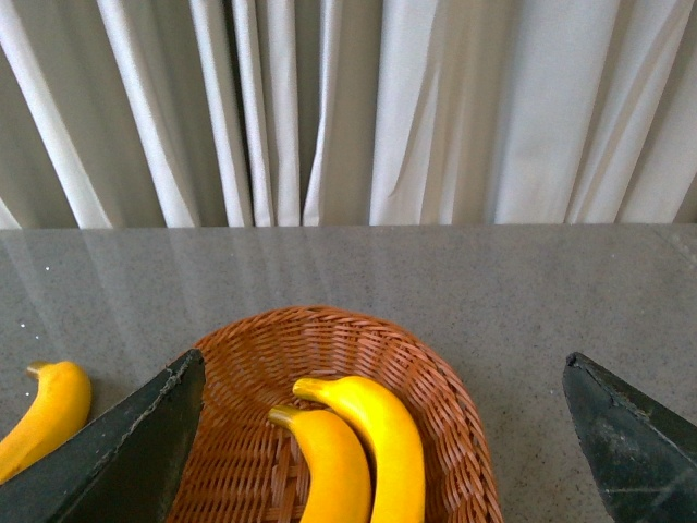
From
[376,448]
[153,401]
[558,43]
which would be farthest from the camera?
[558,43]

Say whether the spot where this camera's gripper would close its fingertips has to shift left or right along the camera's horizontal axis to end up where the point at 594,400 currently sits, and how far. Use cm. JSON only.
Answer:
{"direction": "right", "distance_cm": 4.3}

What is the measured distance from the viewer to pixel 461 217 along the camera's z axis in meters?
0.650

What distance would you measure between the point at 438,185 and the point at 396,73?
0.170 m

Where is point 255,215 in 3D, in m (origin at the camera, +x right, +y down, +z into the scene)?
(-0.139, -0.077, 0.647)

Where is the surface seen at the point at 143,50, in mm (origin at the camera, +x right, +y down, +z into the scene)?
(-244, -257, 511)

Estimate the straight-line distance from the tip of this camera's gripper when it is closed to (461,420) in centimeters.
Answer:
20.8

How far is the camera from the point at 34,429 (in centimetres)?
31.9

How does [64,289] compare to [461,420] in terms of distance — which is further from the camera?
[64,289]

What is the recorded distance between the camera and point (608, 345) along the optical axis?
431 millimetres

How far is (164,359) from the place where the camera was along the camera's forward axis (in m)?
0.428

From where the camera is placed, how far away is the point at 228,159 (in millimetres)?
581

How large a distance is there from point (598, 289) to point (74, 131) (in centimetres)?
69.2

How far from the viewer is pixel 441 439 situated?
29.2 centimetres

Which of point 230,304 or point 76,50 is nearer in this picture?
point 230,304

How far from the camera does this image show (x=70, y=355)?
434 mm

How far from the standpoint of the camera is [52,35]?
51.8 centimetres

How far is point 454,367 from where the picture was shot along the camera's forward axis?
0.411 metres

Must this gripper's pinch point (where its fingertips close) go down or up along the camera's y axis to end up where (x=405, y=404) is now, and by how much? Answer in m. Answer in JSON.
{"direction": "down", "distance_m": 0.084}

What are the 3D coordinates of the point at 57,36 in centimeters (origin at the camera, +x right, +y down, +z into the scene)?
(-35.4, -27.9, 52.1)

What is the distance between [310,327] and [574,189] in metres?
0.454

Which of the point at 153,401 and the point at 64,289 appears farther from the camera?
the point at 64,289

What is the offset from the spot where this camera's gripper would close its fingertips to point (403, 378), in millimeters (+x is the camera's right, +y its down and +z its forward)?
(35, 66, 243)

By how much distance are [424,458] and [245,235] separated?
16.90 inches

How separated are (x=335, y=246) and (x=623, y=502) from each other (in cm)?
53.1

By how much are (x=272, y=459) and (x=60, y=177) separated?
1.726 ft

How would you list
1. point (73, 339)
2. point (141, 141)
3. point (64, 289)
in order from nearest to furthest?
point (73, 339), point (64, 289), point (141, 141)
